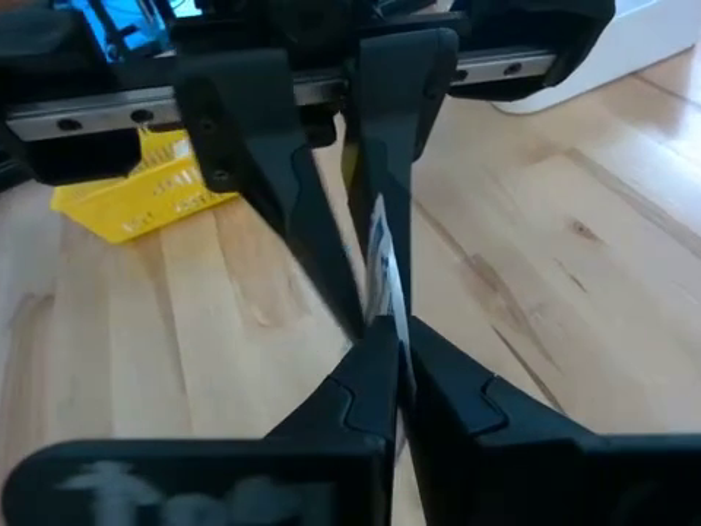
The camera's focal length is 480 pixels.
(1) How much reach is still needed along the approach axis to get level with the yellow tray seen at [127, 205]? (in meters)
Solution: 0.254 meters
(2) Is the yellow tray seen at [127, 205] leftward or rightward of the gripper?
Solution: Left
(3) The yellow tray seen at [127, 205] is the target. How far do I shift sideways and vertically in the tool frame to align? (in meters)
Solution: Left: 0.188 meters, down: 0.031 meters
